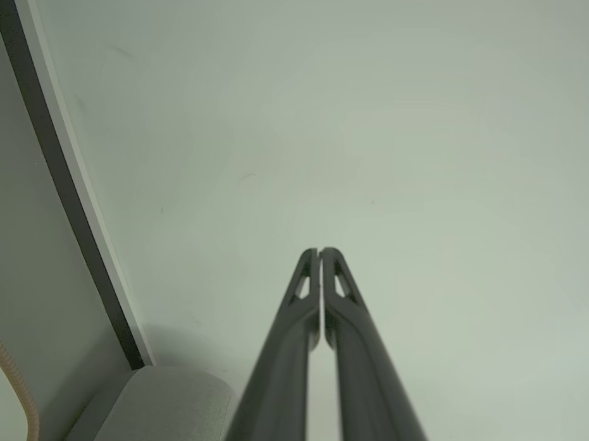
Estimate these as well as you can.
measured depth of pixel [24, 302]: 538 millimeters
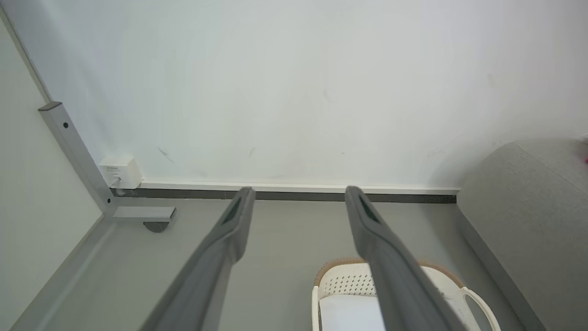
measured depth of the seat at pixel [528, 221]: 443 millimeters
